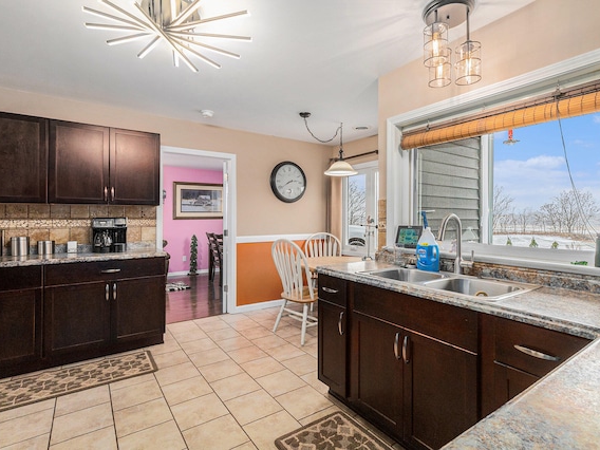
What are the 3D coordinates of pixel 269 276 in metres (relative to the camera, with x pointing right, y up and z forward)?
(-0.41, -0.71, 4.55)

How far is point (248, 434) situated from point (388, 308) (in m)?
1.08

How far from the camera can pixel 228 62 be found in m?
2.46

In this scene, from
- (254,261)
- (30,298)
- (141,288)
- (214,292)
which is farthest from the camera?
(214,292)

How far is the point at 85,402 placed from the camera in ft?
7.29

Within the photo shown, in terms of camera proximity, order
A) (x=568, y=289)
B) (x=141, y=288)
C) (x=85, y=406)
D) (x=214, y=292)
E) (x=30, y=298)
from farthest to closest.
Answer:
(x=214, y=292) → (x=141, y=288) → (x=30, y=298) → (x=85, y=406) → (x=568, y=289)

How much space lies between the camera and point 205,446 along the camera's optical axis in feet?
5.85

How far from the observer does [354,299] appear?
1.96m

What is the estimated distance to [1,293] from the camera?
2510 mm

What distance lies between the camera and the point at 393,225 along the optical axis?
2.52 m

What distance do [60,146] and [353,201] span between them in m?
3.48

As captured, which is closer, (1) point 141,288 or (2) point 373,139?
(1) point 141,288

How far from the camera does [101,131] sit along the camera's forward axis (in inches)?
125

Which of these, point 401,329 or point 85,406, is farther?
point 85,406

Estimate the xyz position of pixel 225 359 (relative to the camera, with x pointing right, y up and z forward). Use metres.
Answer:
(-0.65, -1.18, 2.88)

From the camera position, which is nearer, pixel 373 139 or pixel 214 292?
pixel 373 139

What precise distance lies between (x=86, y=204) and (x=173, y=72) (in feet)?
5.20

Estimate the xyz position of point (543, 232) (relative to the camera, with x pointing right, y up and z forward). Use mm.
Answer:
(1433, -46, 1893)

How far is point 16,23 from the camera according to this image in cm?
198

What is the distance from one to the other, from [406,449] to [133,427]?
5.11 feet

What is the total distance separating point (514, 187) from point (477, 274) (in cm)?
63

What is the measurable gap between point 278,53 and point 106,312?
258 cm

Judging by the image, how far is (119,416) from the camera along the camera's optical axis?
2062 millimetres
